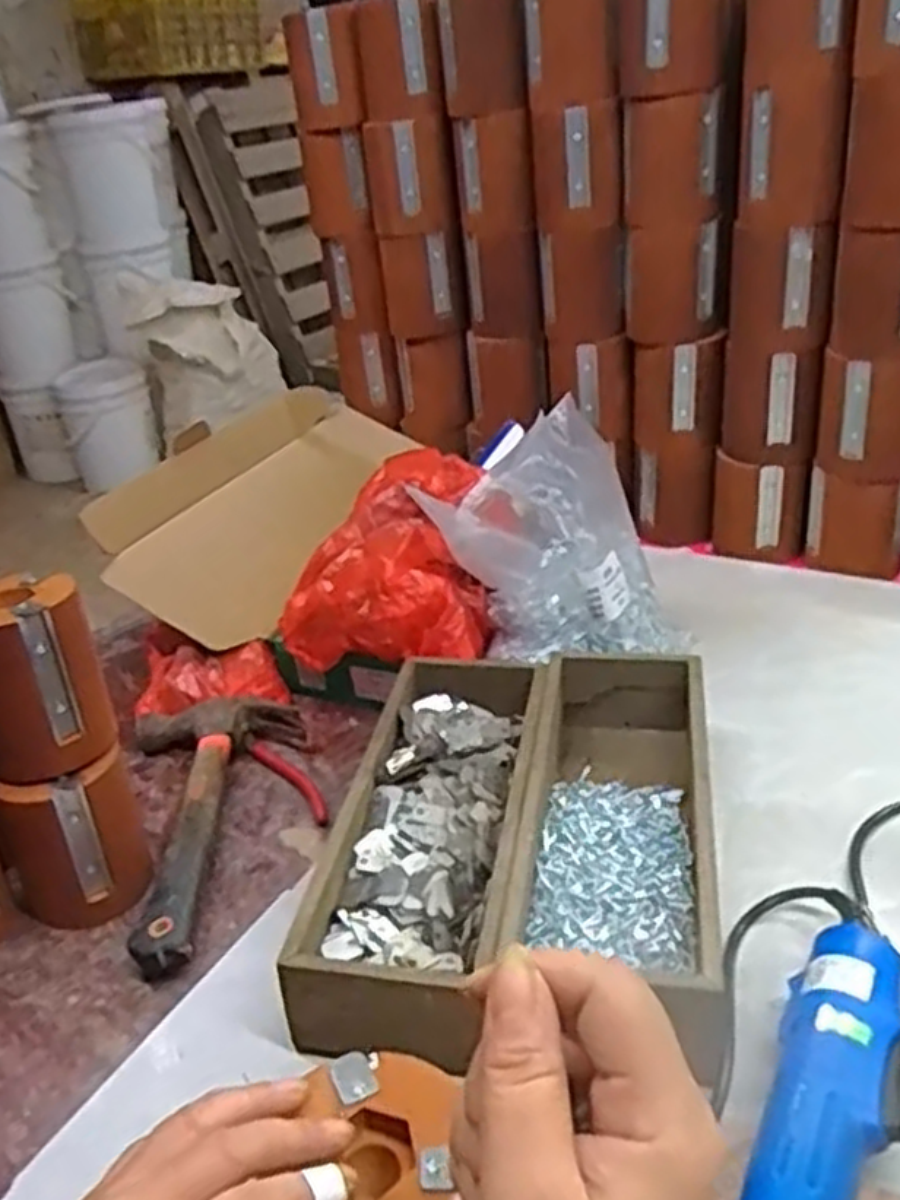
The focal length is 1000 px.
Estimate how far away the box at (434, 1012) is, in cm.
58.0
